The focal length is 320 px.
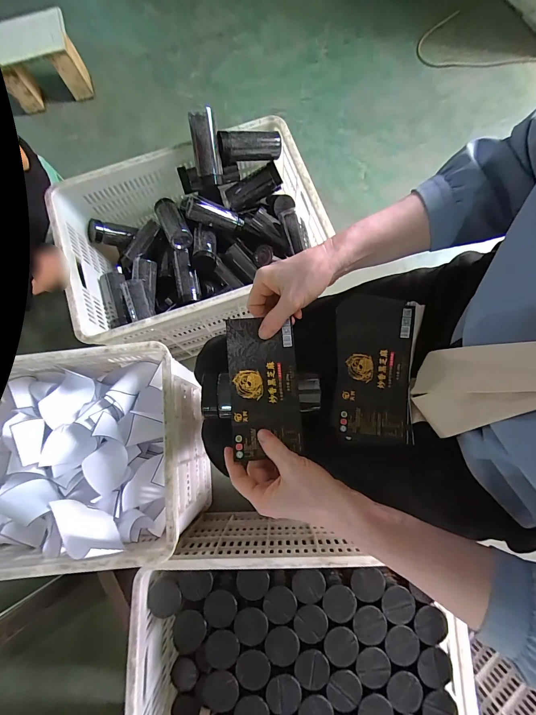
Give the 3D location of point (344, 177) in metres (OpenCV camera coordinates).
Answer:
(0.271, -0.640, 1.139)

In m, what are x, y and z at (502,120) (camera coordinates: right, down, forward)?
(0.857, -0.864, 1.168)

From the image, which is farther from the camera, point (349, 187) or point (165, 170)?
point (349, 187)

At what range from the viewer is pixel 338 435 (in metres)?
0.42

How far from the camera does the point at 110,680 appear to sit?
826 millimetres

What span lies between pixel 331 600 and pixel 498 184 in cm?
70.8

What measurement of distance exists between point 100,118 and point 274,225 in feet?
3.00

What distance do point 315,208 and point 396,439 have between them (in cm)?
56.3

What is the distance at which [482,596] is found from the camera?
0.28 meters

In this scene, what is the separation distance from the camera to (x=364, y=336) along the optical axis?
432mm

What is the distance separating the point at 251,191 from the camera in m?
0.89

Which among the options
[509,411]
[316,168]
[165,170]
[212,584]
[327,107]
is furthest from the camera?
[327,107]

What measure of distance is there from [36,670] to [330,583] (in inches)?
34.47

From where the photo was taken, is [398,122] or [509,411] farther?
[398,122]

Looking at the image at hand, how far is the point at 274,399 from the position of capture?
15.70 inches

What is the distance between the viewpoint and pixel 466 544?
1.082ft

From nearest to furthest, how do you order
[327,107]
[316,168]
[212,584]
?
[212,584], [316,168], [327,107]

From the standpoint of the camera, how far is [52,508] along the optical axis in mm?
590

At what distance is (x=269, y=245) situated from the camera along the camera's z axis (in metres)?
0.90

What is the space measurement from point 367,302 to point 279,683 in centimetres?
69.1

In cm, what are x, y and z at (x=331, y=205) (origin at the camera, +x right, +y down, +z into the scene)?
(22.2, -52.9, 111.4)

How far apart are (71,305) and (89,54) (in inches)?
51.83
